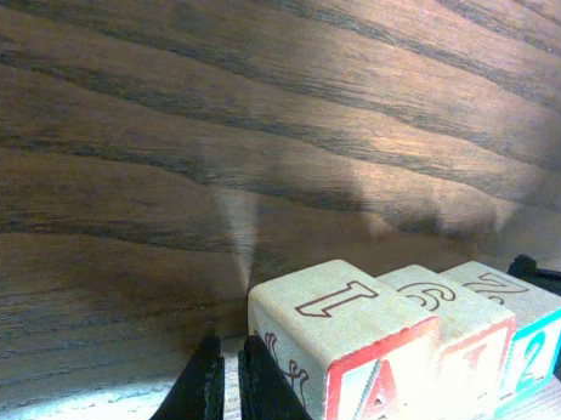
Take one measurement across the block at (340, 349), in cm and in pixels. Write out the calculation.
True size ≈ 4.4 cm
Edges: (249, 293), (419, 398)
Apparent size = √((419 - 249)² + (398 - 293)²) = 200 px
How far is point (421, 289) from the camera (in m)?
0.106
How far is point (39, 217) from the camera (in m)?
0.069
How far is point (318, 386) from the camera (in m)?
0.074
